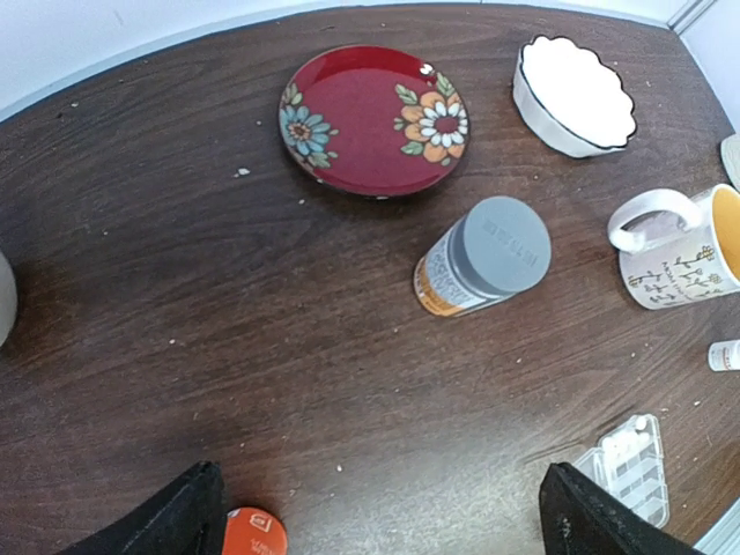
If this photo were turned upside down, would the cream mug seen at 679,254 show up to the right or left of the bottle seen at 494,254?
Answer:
left
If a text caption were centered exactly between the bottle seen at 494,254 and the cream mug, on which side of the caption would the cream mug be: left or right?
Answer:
right
